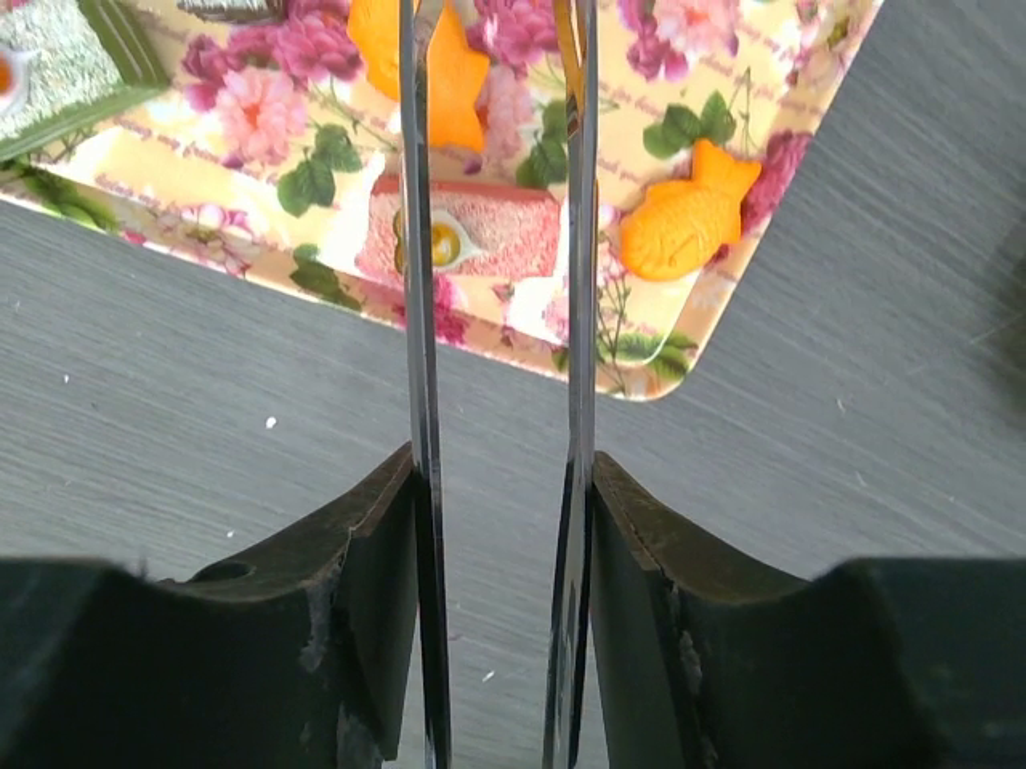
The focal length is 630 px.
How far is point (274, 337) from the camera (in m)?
0.254
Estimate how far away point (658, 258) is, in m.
0.239
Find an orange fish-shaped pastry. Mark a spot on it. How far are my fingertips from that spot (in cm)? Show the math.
Where the fingertips would meet: at (503, 459), depth ~ 14.9 cm
Orange fish-shaped pastry: at (685, 217), depth ~ 23.5 cm
Forward = object depth - fingertip depth = 23.5 - 14.9 = 8.6 cm
Right of the fingertips ~ 6.6 cm
Down from the fingertips ~ -8.1 cm
Total distance = sqrt(forward**2 + right**2 + down**2) = sqrt(8.6**2 + 6.6**2 + (-8.1)**2) = 13.5 cm
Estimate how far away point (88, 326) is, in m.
0.242
